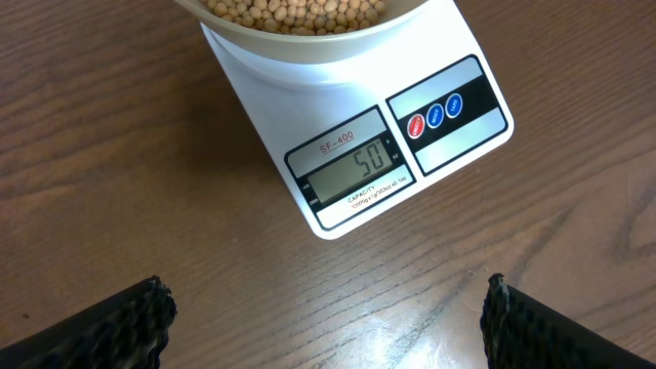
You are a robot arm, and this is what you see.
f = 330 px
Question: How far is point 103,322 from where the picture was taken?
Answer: 2.8in

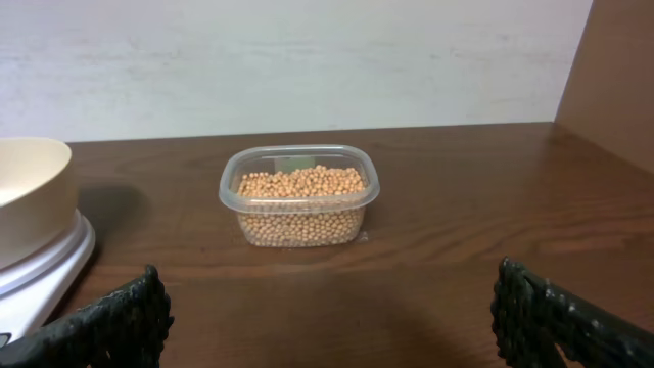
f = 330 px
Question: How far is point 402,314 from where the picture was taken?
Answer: 11.1in

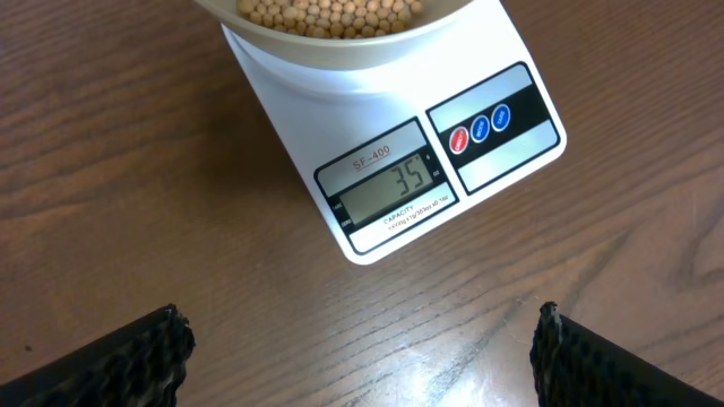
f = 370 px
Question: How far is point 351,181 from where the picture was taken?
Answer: 8.3in

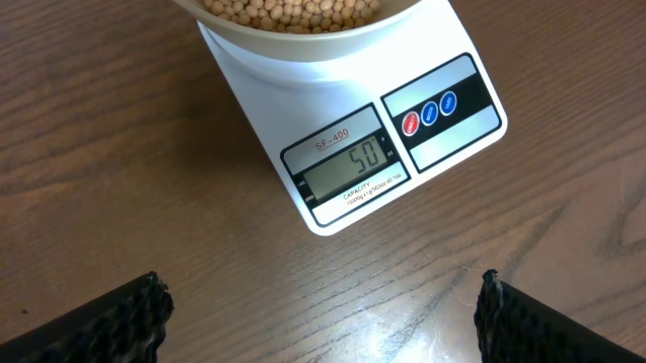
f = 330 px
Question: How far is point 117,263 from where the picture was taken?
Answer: 8.4in

